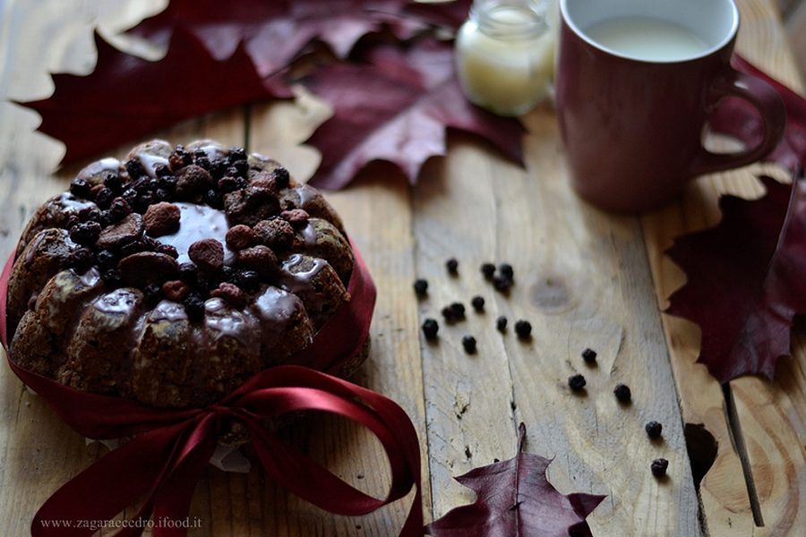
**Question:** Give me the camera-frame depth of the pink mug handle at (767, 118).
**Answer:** 80.2 cm

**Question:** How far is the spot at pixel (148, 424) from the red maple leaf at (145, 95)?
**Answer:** 25.3 cm

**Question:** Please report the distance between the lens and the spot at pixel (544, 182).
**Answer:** 88.1 cm

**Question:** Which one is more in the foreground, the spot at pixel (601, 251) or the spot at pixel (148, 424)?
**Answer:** The spot at pixel (148, 424)

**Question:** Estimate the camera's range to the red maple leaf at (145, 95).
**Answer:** 88.1 cm

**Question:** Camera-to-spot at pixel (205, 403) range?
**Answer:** 70.7 cm

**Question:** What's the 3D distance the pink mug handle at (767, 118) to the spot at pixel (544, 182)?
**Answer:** 14.3 cm

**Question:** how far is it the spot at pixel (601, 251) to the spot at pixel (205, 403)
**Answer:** 26.3 cm

